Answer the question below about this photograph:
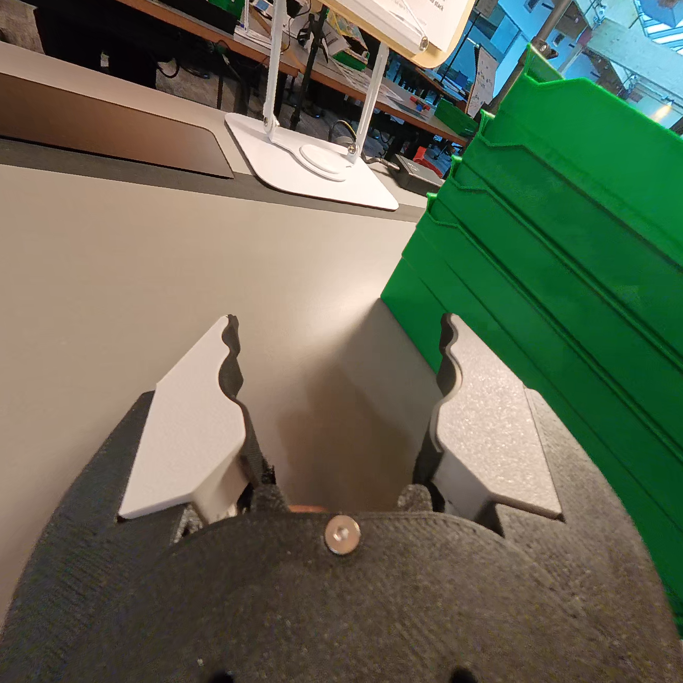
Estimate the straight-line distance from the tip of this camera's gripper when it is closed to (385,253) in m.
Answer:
0.21

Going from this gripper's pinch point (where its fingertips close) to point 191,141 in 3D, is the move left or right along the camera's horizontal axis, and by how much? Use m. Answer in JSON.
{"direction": "left", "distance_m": 0.158}

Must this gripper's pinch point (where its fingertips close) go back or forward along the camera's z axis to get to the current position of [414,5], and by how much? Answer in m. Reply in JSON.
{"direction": "forward", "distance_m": 0.186}

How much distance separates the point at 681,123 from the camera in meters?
1.06

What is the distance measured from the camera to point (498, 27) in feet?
15.34

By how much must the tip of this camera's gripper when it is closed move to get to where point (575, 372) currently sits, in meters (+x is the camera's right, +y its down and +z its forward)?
(0.132, 0.034, 0.010)

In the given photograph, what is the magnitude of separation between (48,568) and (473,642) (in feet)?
0.23

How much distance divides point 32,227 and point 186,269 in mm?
83

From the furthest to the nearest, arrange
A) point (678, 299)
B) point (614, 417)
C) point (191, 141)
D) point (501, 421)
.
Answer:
point (191, 141), point (614, 417), point (678, 299), point (501, 421)

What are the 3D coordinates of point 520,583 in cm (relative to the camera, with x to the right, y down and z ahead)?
(2.8, 3.8, 4.5)

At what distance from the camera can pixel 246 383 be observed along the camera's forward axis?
0.568 ft

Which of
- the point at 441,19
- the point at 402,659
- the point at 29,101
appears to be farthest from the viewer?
the point at 441,19

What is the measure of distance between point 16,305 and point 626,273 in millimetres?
301

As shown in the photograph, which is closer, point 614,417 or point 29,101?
point 614,417

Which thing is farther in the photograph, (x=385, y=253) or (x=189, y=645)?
(x=385, y=253)

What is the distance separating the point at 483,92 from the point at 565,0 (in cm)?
251.0

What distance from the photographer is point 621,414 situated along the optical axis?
149 mm

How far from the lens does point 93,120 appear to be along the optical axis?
253 millimetres

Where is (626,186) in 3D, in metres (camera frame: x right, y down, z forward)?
(0.129, -0.070, 0.130)

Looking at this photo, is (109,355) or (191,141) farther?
(191,141)

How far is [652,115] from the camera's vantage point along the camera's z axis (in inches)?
178.13

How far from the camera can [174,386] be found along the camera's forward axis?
87mm

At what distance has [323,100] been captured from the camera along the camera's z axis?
4.891 ft

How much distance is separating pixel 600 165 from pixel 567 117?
0.03m

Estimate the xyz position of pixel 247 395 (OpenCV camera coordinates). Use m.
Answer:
(-0.056, 0.032, 0.169)

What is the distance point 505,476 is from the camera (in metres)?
0.06
